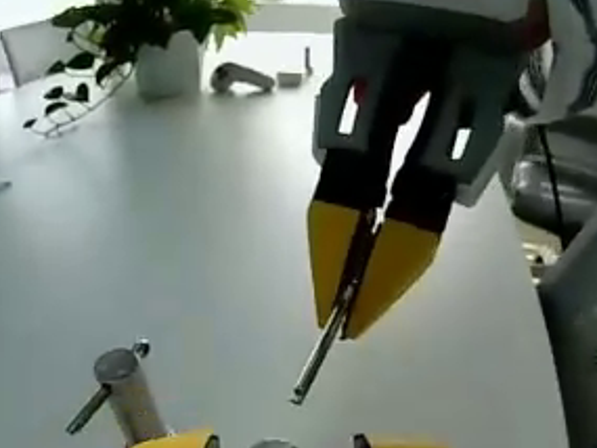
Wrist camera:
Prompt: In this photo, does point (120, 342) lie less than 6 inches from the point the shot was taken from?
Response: No

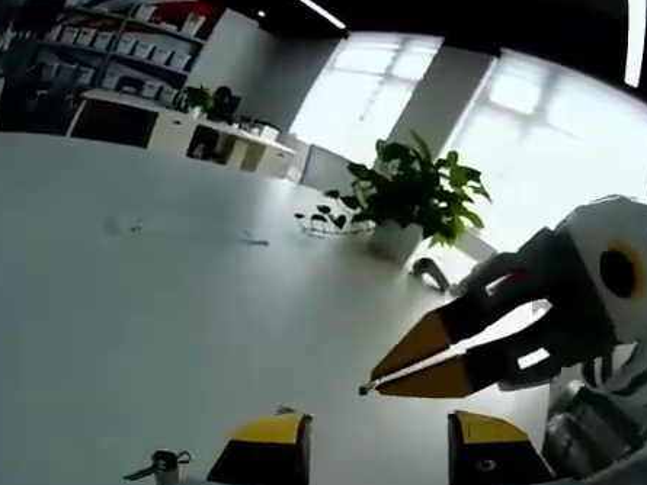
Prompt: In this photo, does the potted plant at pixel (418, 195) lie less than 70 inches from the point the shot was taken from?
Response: Yes

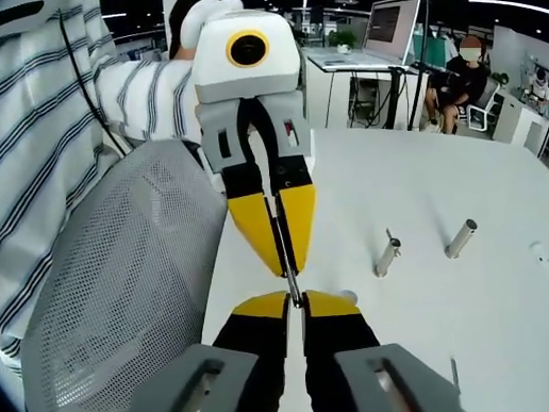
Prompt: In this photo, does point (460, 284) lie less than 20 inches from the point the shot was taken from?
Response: Yes

